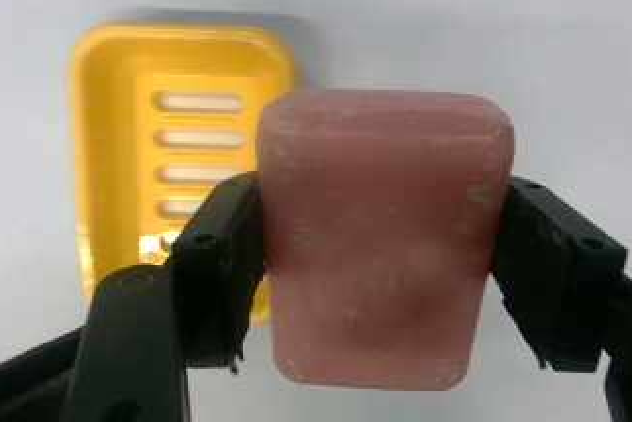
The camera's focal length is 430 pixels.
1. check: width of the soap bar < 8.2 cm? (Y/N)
Y
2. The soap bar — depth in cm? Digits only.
7.5
